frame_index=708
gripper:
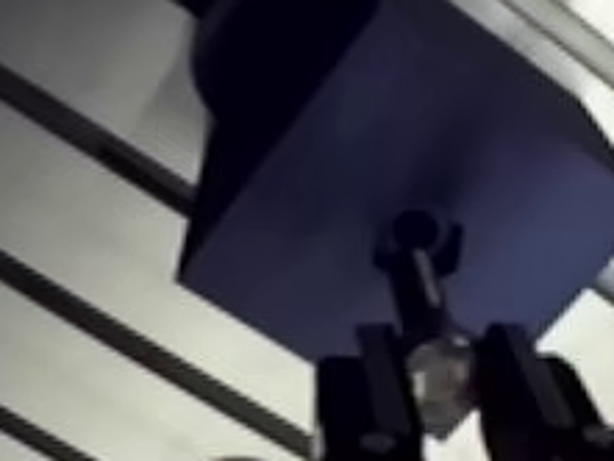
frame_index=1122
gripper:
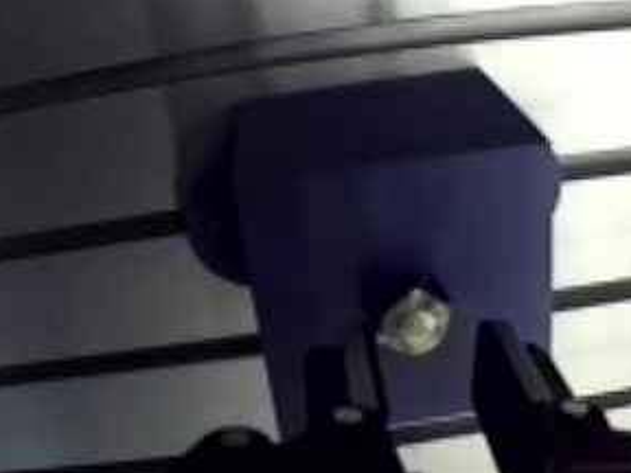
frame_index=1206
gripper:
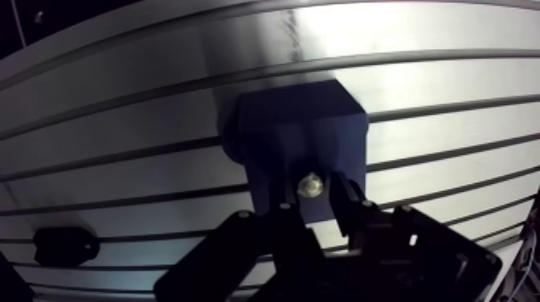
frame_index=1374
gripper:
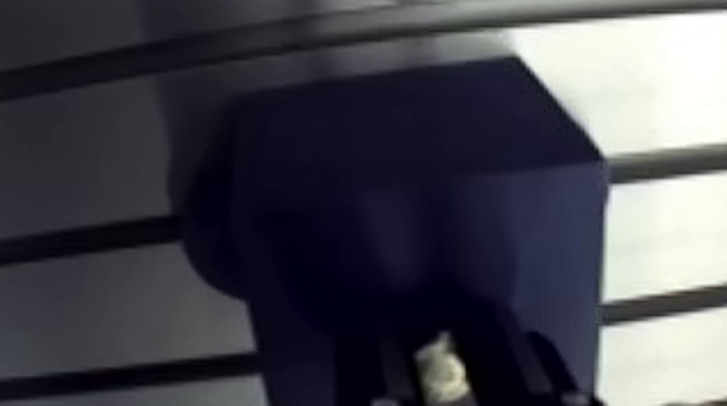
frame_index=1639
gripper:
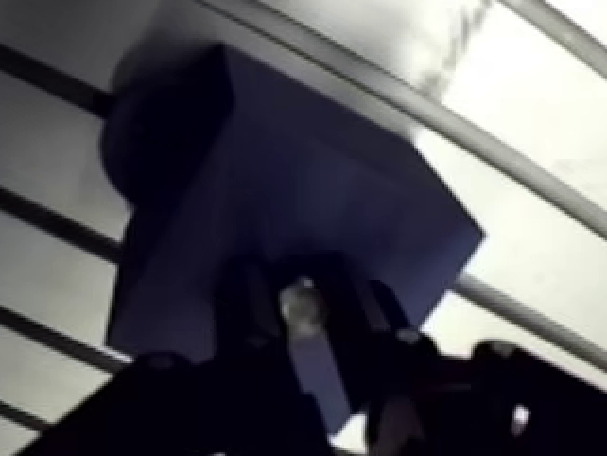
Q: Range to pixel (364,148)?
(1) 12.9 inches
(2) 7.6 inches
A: 2
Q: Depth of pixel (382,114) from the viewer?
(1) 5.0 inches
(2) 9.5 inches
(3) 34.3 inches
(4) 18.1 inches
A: 2
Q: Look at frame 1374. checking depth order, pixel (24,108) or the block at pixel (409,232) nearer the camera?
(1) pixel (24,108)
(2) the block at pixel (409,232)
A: 2
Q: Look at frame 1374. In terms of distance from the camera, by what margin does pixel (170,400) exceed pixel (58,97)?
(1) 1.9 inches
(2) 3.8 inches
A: 1
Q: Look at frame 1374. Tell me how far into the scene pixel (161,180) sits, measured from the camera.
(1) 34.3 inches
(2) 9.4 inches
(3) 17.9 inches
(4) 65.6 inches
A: 2
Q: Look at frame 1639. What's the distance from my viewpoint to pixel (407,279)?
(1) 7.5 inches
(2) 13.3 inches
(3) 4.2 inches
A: 1
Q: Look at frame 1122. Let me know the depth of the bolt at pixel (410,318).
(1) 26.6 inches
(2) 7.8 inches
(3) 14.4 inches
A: 2
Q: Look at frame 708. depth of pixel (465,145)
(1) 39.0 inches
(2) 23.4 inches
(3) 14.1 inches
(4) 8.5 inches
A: 4
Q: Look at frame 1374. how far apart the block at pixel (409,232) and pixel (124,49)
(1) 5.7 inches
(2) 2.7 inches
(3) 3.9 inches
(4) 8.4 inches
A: 3
